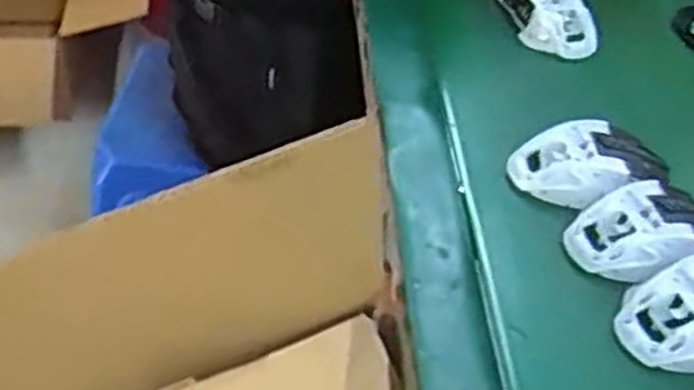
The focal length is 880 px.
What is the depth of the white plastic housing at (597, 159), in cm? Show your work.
Opposite edges: (514, 187), (640, 141)
Actual span ≈ 10.0 cm
Span in pixels = √((640 - 514)² + (187 - 141)²) = 134 px
Depth = focal length × actual span / span in pixels = 880 × 10.0 / 134 = 65.7 cm
